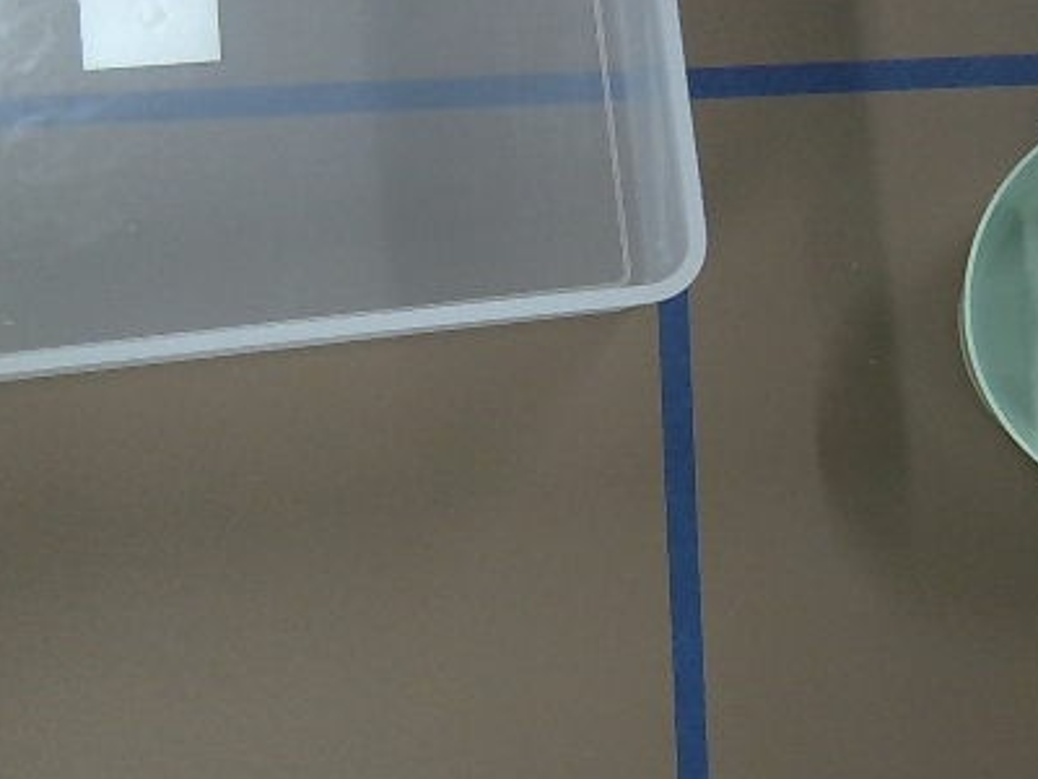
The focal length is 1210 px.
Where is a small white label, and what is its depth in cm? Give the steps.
Pixel: (146, 6)
Edges: (82, 17), (217, 7)
Apparent size = √((217 - 82)² + (17 - 7)²) = 135 px
Physical size ≈ 4.4 cm
Distance = focal length × physical size / apparent size = 1210 × 4.4 / 135 = 39.4 cm
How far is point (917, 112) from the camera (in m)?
0.39
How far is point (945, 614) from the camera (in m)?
0.39
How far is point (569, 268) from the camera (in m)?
0.39
